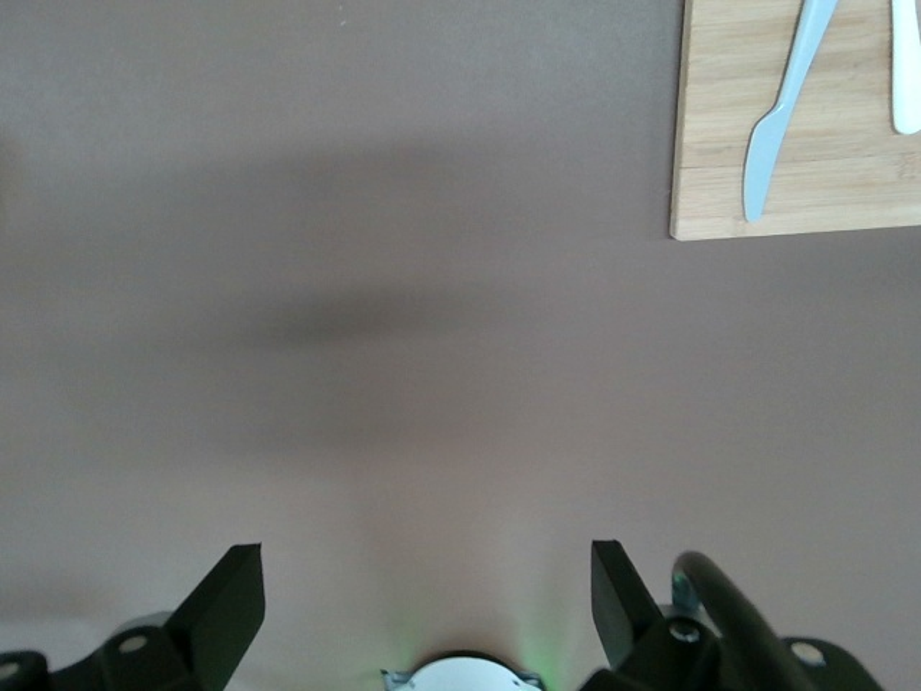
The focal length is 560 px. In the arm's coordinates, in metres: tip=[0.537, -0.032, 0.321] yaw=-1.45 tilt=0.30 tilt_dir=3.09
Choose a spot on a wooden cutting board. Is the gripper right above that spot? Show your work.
Wooden cutting board: pixel (720, 146)
Going straight down, the gripper lands at: (466, 264)
Error right in the picture ≈ 0.185 m
Error up in the picture ≈ 0.092 m
Picture right, in the arm's axes = (cos(yaw), sin(yaw)) = (cos(-1.45), sin(-1.45)) = (0.121, -0.993)
Picture up, in the arm's axes = (-sin(yaw), cos(yaw)) = (0.993, 0.121)
Move = error right × picture right + error up × picture up = 0.185 × (0.121, -0.993) + 0.092 × (0.993, 0.121) = (0.114, -0.173) m
Goal = tip + move = (0.537, -0.032) + (0.114, -0.173) = (0.651, -0.205) m
Length of the move = √(0.114² + (-0.173)²) = 0.207 m
Lined up (within 0.02 m)? 0.207 ≥ 0.02, so no
